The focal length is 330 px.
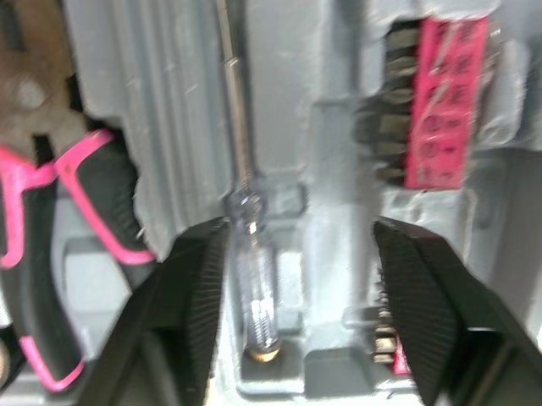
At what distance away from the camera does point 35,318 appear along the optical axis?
12.3cm

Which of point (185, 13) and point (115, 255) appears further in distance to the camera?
point (115, 255)

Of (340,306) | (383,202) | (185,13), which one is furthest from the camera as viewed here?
(340,306)

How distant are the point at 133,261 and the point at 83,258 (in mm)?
22

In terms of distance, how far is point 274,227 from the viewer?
11.4cm

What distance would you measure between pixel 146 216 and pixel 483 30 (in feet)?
0.36

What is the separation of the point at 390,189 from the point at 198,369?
0.246 ft

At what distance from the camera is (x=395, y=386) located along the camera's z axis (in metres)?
0.13

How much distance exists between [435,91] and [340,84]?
27mm

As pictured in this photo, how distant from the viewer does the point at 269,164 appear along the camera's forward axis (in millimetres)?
103

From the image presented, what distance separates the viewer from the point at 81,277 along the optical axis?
0.12 metres

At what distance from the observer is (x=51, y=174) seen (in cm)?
10.4

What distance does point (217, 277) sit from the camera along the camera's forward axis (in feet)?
0.31

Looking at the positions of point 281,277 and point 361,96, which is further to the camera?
point 281,277

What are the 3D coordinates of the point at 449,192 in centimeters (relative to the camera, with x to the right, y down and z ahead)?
(5.6, -0.3, 10.4)

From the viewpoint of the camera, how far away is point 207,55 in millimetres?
90

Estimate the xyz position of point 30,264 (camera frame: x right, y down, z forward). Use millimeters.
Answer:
(-84, 21, 115)

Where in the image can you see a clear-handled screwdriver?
(253, 278)
